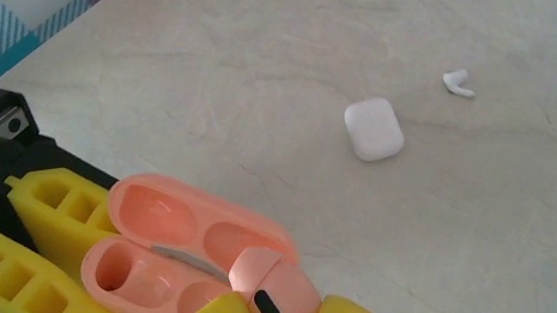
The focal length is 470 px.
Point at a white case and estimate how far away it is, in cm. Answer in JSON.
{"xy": [374, 128], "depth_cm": 42.0}
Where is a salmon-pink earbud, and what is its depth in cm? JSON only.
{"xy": [280, 301], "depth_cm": 8.5}
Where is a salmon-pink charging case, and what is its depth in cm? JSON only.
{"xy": [156, 262], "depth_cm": 14.3}
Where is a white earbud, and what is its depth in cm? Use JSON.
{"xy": [456, 83], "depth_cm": 43.6}
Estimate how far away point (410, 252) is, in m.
0.380
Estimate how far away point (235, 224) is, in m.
0.134
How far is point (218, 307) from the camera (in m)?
0.085
